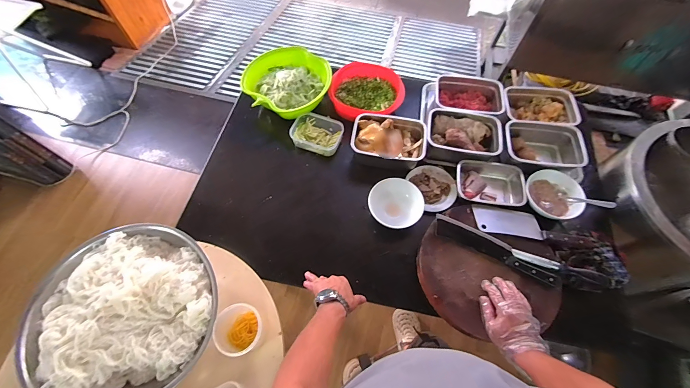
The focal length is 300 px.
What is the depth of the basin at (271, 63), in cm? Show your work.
Opposite edges: (240, 83), (331, 82)
True size across the view ≈ 30.1 cm
Size in the image = √((331 − 240)² + (83 − 82)²) = 91 px
Depth = focal length × true size ÷ size in the image = 300 × 30.1 ÷ 91 = 99.2 cm
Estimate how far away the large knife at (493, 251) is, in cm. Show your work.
Opposite edges: (436, 222), (561, 280)
True size across the view ≈ 35.0 cm
Size in the image = √((561 − 436)² + (280 − 222)²) = 138 px
Depth = focal length × true size ÷ size in the image = 300 × 35.0 ÷ 138 = 76.1 cm
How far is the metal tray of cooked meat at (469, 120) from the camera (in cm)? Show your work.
Opposite edges: (426, 132), (503, 142)
True size across the view ≈ 23.5 cm
Size in the image = √((503 − 426)² + (142 − 132)²) = 78 px
Depth = focal length × true size ÷ size in the image = 300 × 23.5 ÷ 78 = 90.4 cm
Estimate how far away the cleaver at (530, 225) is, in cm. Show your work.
Opposite edges: (475, 219), (597, 240)
True size across the view ≈ 32.5 cm
Size in the image = √((597 − 475)² + (240 − 219)²) = 124 px
Depth = focal length × true size ÷ size in the image = 300 × 32.5 ÷ 124 = 78.6 cm
